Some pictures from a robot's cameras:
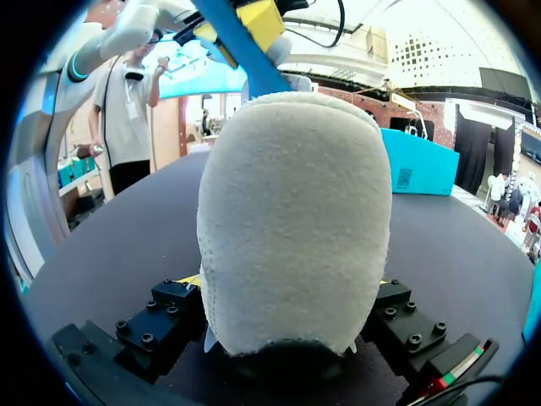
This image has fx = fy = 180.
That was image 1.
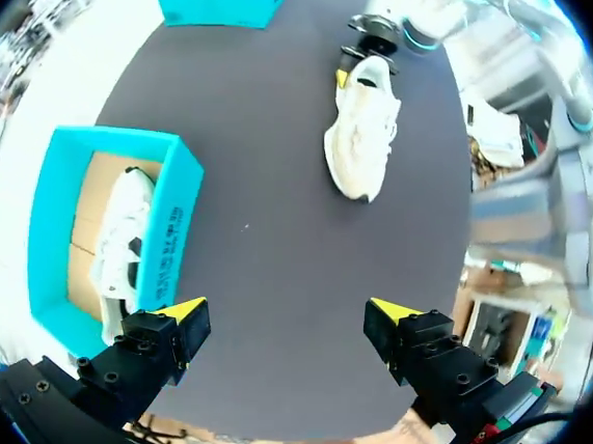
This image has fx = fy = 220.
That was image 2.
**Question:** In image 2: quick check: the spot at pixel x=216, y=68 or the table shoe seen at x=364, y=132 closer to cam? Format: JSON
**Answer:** {"result": "table shoe seen at x=364, y=132"}

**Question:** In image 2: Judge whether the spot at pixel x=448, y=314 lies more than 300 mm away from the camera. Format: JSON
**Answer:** {"result": true}

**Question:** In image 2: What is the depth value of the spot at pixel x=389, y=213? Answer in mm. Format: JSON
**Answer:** {"result_mm": 414}

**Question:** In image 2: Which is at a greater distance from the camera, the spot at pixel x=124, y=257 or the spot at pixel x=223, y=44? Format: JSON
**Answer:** {"result": "spot at pixel x=223, y=44"}

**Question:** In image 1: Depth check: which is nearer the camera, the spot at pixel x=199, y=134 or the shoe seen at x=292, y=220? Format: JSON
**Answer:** {"result": "shoe seen at x=292, y=220"}

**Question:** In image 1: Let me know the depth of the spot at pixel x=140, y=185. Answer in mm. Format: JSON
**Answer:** {"result_mm": 351}

